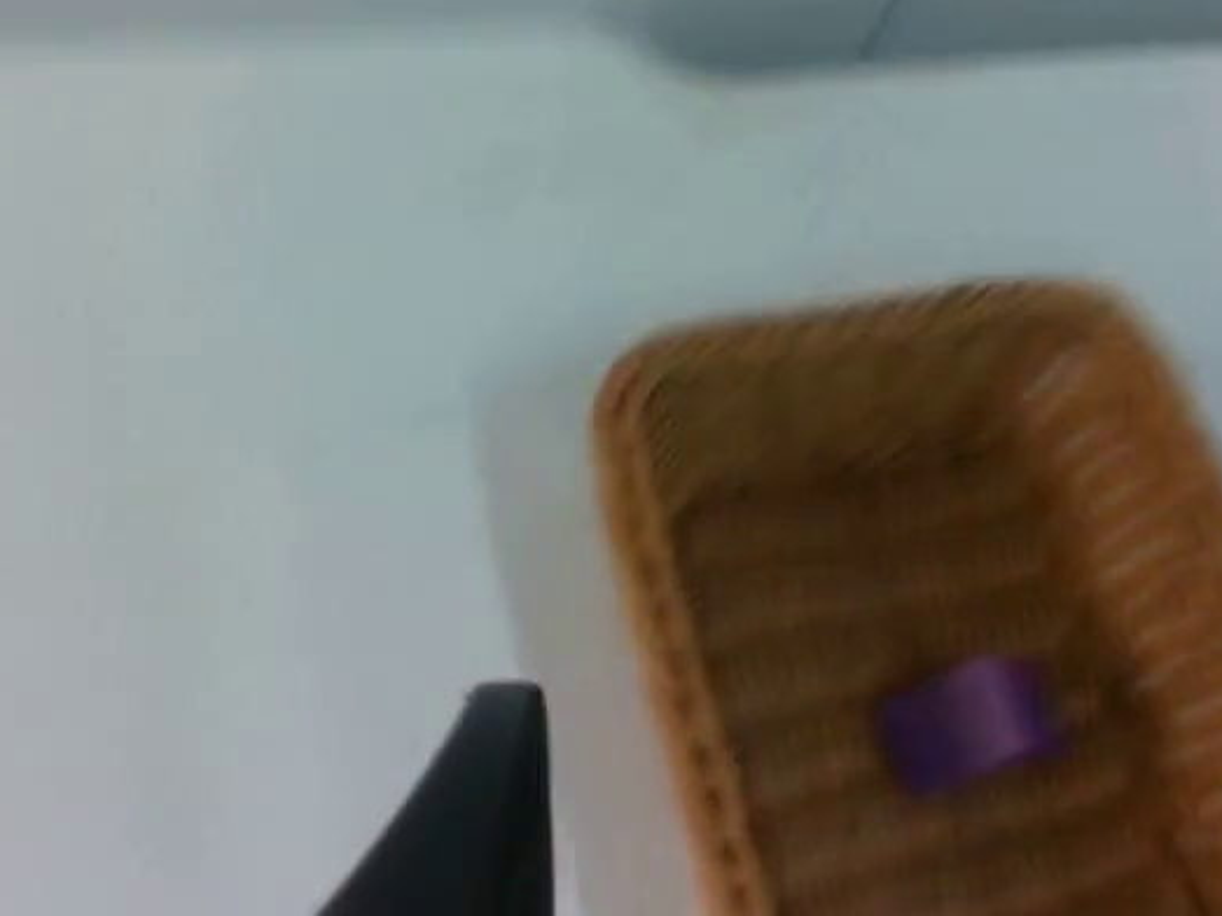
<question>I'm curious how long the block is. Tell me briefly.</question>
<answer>I'd guess 5.4cm.</answer>
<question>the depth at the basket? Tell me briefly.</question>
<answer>48.3cm or so.</answer>
